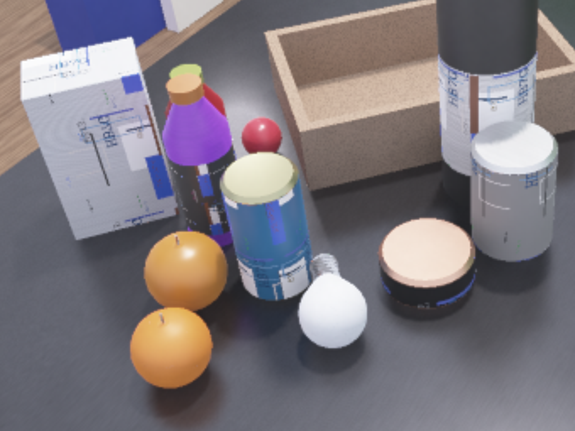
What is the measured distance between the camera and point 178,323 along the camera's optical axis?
0.74m

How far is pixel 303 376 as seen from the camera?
0.76 m

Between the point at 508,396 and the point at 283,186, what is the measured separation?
24.4 centimetres

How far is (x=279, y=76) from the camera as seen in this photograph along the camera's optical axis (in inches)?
37.97

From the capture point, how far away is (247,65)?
112.6 centimetres

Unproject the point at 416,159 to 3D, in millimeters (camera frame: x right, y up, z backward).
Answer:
(132, 57, -931)

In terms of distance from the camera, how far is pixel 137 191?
90.2 centimetres

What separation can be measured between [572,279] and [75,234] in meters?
0.47

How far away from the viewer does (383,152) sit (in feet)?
3.01

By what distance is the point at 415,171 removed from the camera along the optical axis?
0.93m

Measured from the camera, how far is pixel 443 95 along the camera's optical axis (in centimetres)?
82.0

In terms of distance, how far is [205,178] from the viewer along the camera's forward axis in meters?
0.83

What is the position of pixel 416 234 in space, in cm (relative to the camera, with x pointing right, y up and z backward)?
(11.5, -1.7, -81.0)

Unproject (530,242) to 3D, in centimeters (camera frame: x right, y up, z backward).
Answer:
(21.4, -2.4, -79.6)

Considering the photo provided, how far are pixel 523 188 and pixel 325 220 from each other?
21.4 cm
